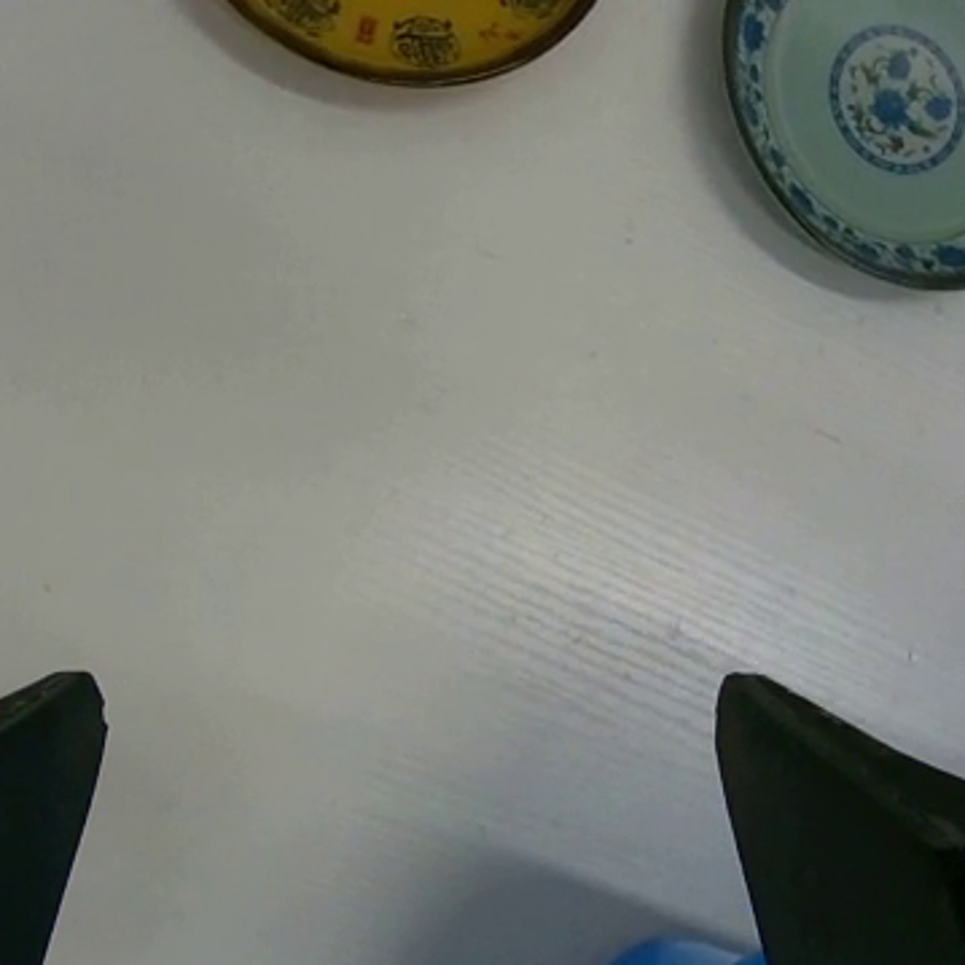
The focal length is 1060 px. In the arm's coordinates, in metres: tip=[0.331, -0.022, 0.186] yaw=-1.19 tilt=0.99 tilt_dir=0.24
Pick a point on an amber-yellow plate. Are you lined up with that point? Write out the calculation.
Amber-yellow plate: at (423, 4)
Going straight down, the gripper lands at: (329, 685)
Error right in the image ≈ 0.028 m
Error up in the image ≈ 0.218 m
Image right, in the arm's axes = (cos(yaw), sin(yaw)) = (cos(-1.19), sin(-1.19)) = (0.372, -0.928)
Image up, in the arm's axes = (-sin(yaw), cos(yaw)) = (0.928, 0.372)
Move = error right · image right + error up · image up = 0.028 · (0.372, -0.928) + 0.218 · (0.928, 0.372) = (0.213, 0.055) m
New position = tip + move = (0.331, -0.022) + (0.213, 0.055) = (0.544, 0.033) m
Length of the move = √(0.213² + 0.055²) = 0.220 m
Lined up (within 0.02 m)? 0.220 ≥ 0.02, so no
